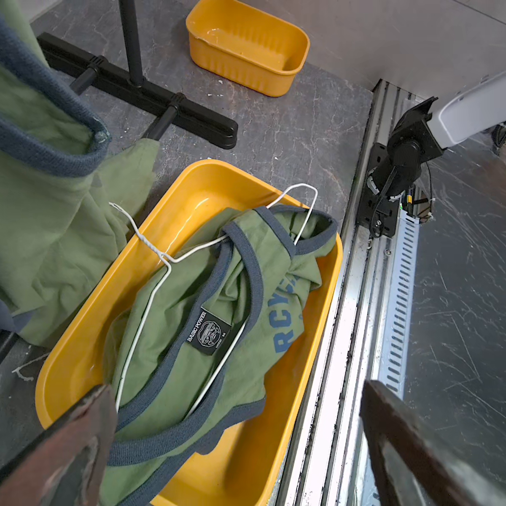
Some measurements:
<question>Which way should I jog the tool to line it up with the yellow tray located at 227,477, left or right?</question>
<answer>left</answer>
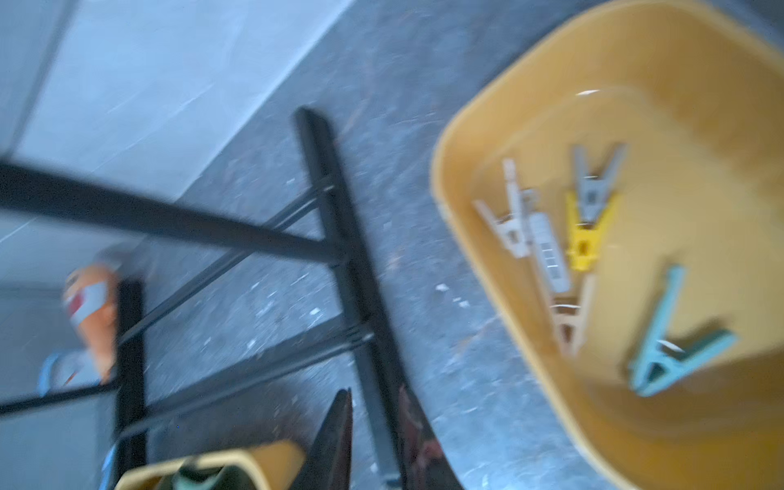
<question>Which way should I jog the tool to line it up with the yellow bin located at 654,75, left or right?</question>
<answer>right</answer>
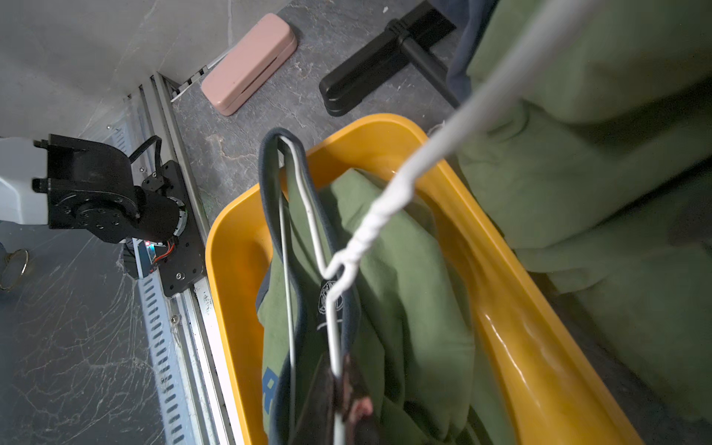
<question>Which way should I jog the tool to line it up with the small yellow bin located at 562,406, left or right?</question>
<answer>right</answer>
